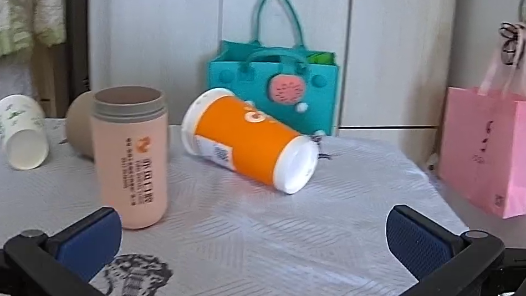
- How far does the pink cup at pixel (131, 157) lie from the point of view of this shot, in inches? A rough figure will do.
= 12
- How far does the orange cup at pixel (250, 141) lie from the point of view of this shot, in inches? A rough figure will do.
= 17
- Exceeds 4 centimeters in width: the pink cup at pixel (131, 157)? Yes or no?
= Yes.
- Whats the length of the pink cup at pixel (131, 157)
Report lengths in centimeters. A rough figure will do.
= 12
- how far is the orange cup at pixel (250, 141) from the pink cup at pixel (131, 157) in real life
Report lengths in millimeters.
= 146
